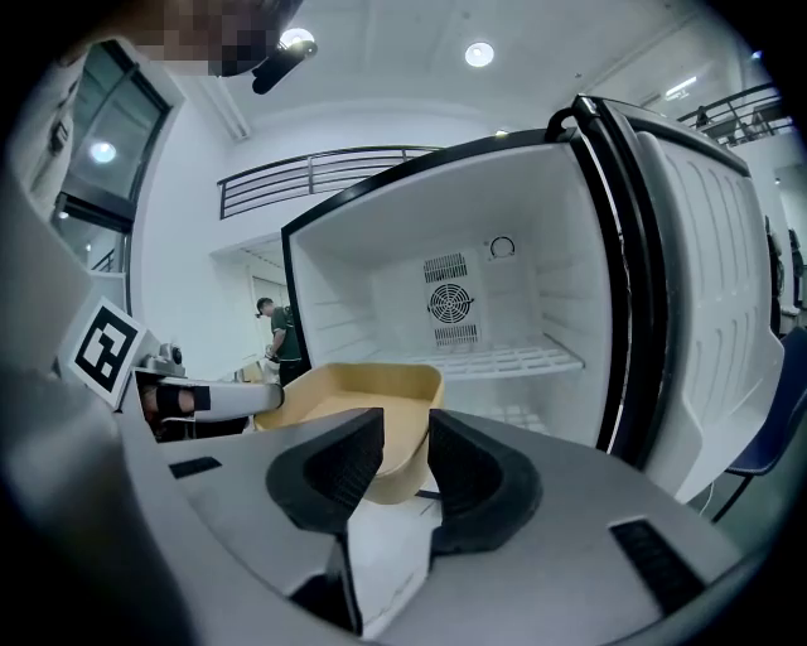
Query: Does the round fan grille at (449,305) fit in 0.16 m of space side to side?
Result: yes
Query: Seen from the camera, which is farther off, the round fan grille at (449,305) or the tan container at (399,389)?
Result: The round fan grille is the more distant one.
